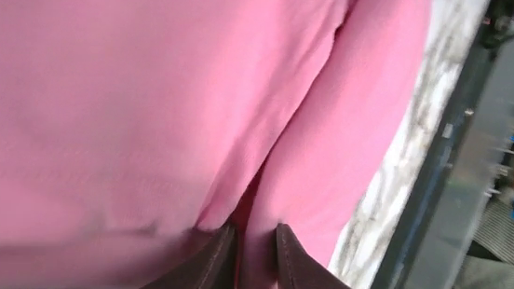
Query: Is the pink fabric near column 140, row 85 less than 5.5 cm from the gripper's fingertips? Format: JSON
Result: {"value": false}
